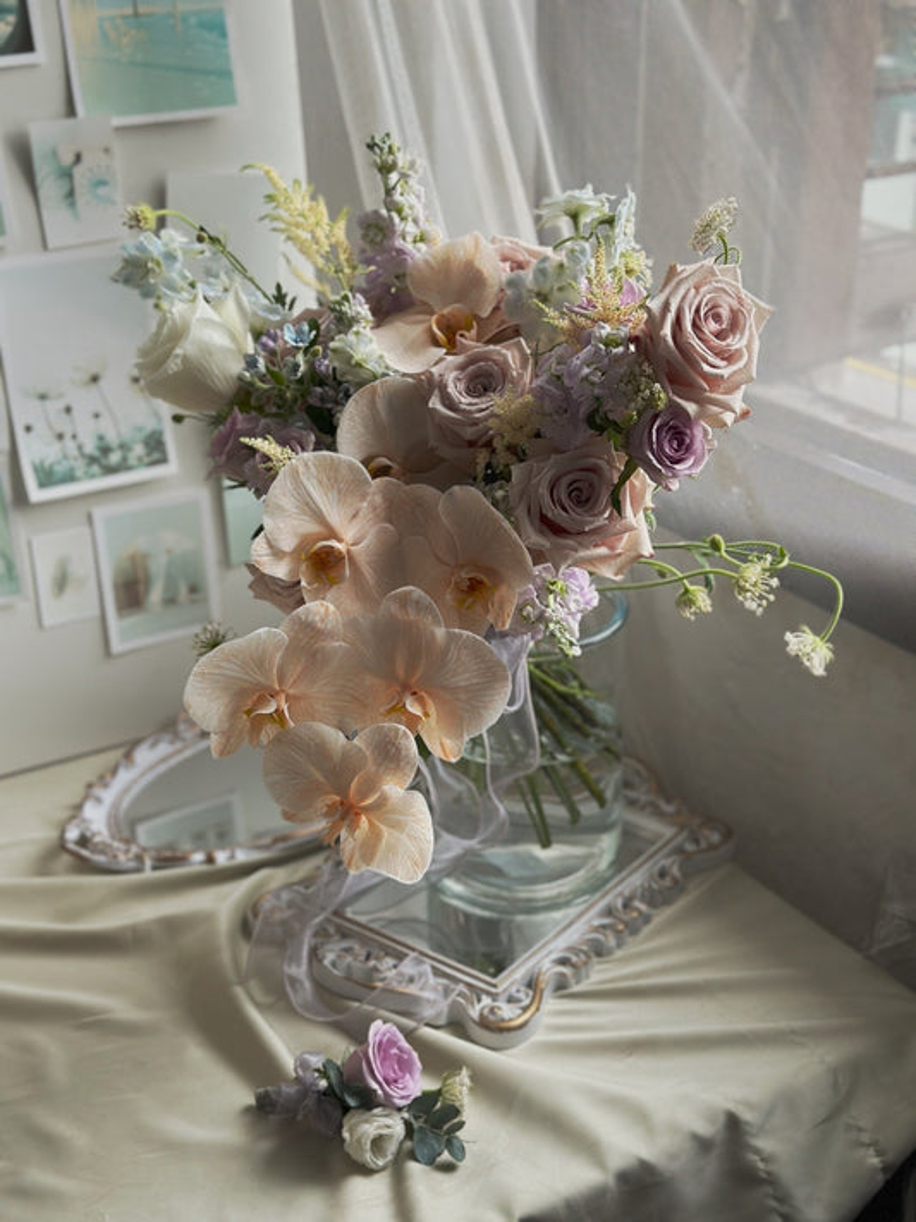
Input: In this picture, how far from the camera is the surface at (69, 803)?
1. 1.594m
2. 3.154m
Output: 1. 1.594m
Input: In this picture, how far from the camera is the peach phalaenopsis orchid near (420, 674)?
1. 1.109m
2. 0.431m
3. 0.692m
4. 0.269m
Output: 1. 1.109m
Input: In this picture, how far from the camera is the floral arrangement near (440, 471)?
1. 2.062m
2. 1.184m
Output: 2. 1.184m
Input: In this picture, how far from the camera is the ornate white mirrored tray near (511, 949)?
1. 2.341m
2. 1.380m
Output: 2. 1.380m
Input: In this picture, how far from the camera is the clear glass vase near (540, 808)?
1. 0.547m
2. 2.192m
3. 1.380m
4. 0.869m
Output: 3. 1.380m
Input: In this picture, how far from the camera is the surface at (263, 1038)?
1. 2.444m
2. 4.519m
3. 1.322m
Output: 3. 1.322m
